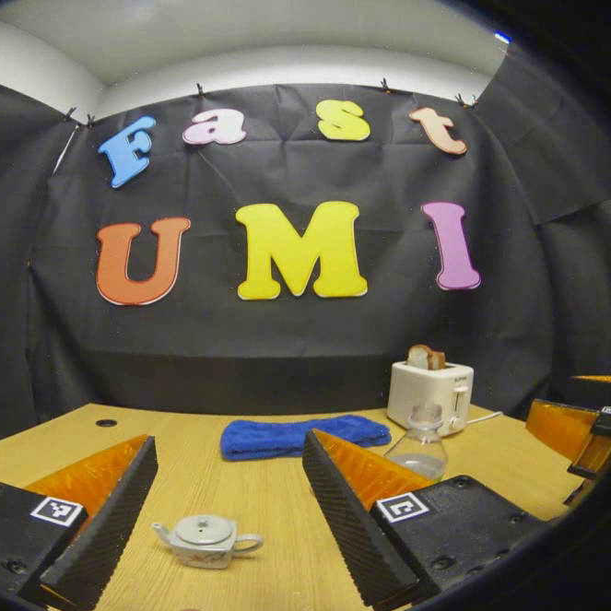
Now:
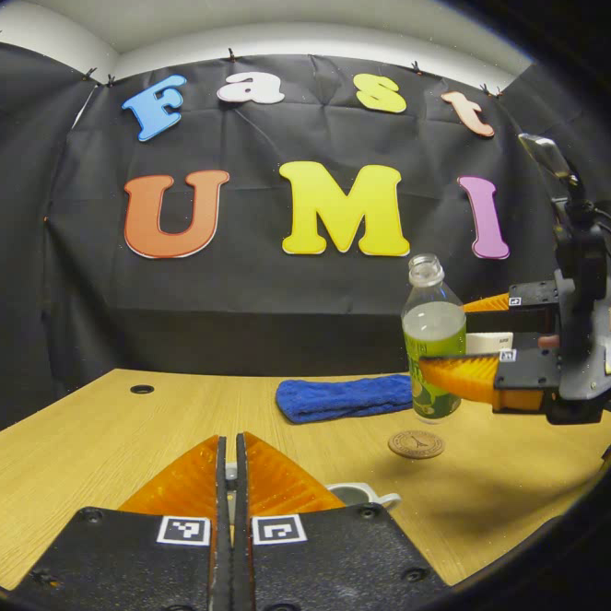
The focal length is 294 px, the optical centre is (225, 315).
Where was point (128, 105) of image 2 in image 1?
[103, 149]
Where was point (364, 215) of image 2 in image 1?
[319, 256]
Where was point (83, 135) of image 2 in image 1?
[63, 180]
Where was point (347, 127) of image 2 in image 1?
[306, 163]
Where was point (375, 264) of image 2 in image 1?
[331, 305]
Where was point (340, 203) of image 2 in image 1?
[295, 245]
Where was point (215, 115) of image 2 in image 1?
[180, 159]
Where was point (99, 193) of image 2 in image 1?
[75, 240]
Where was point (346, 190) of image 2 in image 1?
[300, 231]
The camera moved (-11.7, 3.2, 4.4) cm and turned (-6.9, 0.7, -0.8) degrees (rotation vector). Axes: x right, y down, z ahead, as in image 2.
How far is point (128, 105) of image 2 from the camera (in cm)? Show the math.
In image 1: (103, 149)
Lens distortion: too large to triangulate
Estimated depth ≈ 76.4 cm
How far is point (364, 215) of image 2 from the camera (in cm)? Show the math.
In image 1: (319, 256)
Lens distortion: too large to triangulate
Estimated depth ≈ 65.2 cm
